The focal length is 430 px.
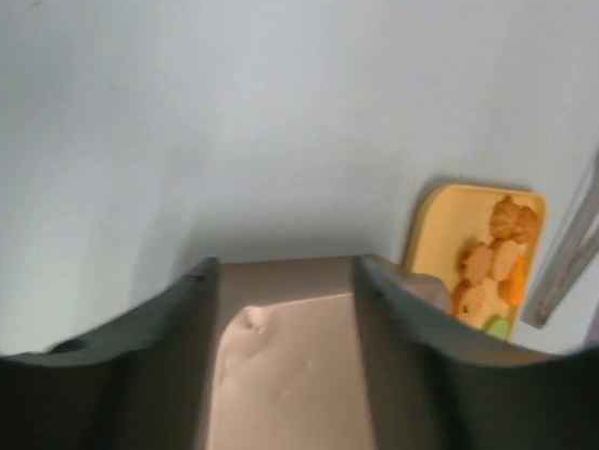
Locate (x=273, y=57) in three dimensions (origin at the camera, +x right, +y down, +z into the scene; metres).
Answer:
(-0.015, -0.097, 0.242)

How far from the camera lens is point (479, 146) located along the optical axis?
1.270ft

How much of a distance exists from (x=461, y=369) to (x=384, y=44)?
0.904 feet

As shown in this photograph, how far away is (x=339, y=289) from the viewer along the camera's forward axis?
0.797ft

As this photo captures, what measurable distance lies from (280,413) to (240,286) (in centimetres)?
7.4

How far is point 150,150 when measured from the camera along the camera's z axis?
21.6cm

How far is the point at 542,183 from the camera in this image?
0.477 m

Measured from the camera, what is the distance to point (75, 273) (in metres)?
0.211

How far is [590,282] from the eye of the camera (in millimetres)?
665

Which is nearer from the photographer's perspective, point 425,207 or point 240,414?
point 240,414

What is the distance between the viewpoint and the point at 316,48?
25.6cm

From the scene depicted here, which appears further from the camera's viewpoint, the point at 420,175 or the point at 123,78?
the point at 420,175

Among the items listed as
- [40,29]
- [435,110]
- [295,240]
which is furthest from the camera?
[435,110]

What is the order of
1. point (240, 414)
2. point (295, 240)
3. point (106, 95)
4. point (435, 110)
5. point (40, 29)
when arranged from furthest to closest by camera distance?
point (435, 110)
point (295, 240)
point (240, 414)
point (106, 95)
point (40, 29)

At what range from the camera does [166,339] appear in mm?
81

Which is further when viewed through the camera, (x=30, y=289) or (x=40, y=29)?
(x=30, y=289)

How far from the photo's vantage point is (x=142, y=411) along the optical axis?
2.68 inches

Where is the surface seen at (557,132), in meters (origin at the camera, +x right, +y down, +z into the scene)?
(0.283, -0.102, 0.467)

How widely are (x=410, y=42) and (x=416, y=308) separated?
10.16 inches

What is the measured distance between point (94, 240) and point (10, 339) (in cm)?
6.1

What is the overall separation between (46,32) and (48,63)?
1.3 centimetres

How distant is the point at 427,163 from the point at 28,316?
0.967ft

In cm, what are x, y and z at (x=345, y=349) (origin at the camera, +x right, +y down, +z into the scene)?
(2.7, 7.3, 25.3)
